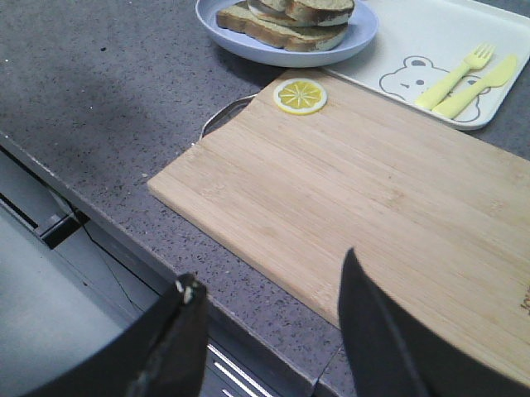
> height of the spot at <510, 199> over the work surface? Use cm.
It's 1.7 cm up.
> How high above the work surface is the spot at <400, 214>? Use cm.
It's 1.7 cm up.
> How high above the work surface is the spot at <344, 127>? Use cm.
Its height is 1.6 cm.
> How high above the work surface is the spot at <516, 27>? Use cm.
Its height is 0.0 cm.
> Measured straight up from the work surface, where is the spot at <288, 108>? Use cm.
Its height is 1.9 cm.
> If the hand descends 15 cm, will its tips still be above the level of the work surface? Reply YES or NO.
YES.
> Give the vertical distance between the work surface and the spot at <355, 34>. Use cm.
Its height is 2.4 cm.
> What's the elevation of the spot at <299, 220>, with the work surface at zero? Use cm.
Its height is 1.6 cm.
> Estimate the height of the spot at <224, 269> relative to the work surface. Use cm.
It's 0.0 cm up.
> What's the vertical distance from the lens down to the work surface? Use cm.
The camera is at 29.9 cm.
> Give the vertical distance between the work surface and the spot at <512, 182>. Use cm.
It's 1.7 cm up.
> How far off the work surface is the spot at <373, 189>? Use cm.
Its height is 1.6 cm.
